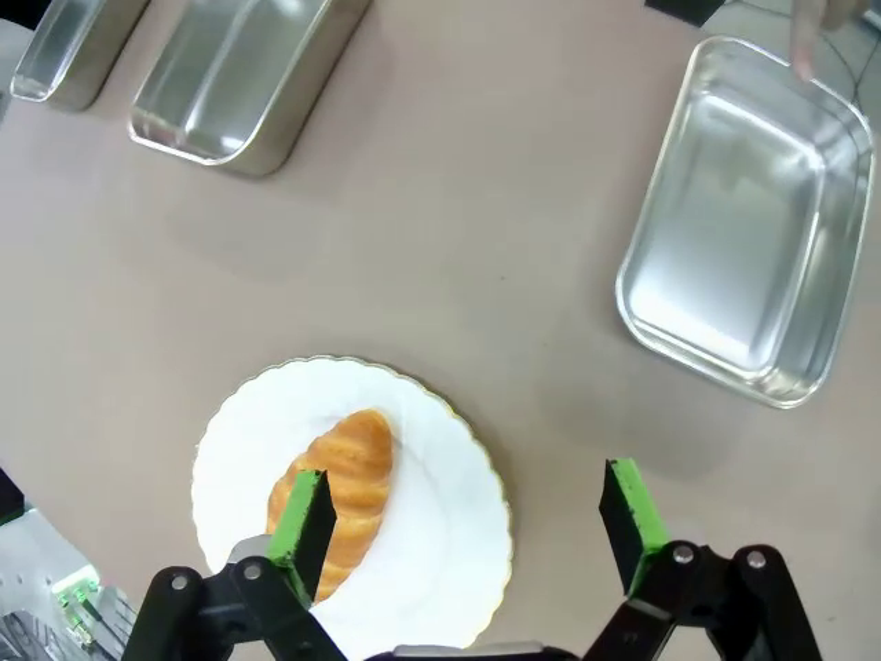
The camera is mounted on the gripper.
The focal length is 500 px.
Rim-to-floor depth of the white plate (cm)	1.0
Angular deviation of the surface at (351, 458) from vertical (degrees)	82
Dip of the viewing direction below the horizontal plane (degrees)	79
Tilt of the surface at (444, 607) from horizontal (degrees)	10
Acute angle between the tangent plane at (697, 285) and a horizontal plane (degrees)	0
